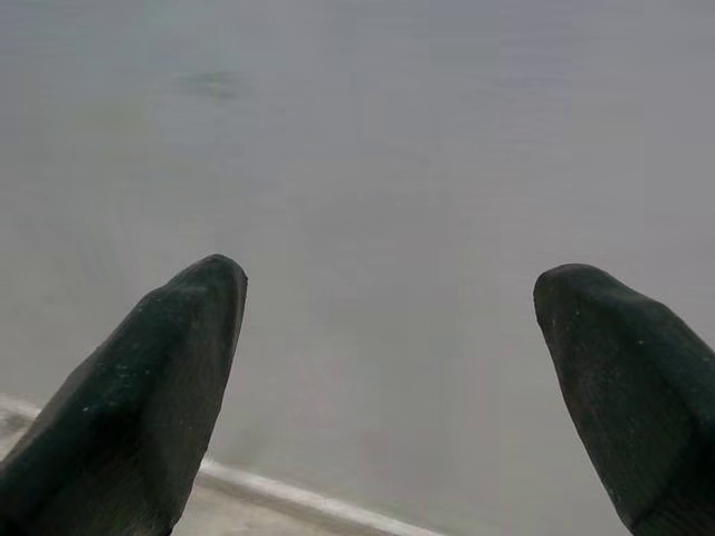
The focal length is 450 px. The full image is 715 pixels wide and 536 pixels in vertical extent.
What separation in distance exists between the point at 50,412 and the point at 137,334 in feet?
0.046

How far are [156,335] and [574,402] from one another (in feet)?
0.248

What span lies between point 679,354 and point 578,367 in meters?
0.021

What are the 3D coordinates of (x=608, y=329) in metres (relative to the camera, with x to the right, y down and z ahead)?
(0.042, 0.011, 0.074)

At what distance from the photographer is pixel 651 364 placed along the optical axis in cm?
6.4

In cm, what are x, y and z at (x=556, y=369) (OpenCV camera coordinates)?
(4.2, 2.3, 9.3)

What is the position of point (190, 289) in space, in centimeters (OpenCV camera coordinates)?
(-2.9, 0.5, 7.7)

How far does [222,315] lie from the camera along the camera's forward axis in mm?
84

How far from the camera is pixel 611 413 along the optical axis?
7.3cm

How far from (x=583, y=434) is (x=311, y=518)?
2.094ft

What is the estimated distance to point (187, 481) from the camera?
73mm

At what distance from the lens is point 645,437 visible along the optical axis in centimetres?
6.5

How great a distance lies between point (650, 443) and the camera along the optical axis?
0.210 feet

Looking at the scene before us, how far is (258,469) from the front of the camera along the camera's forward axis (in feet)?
1.857

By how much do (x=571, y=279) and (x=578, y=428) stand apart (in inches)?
1.12

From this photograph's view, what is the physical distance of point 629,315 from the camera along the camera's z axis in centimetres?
7.2

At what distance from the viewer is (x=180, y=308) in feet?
0.234

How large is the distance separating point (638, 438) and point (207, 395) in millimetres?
69
